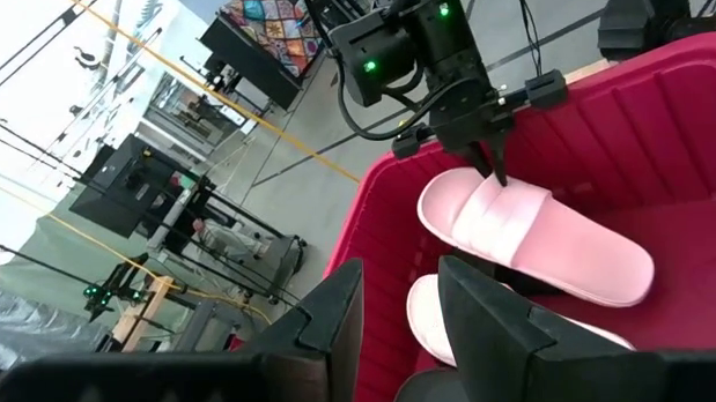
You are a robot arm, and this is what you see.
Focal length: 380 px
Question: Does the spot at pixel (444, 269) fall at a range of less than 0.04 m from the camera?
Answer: No

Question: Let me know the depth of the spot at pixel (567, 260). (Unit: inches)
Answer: 16.2

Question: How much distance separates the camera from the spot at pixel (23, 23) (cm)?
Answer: 316.6

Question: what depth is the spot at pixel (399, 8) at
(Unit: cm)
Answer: 33.9

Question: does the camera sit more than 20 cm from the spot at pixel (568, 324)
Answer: No

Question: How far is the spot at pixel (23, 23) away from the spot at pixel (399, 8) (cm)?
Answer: 422.0

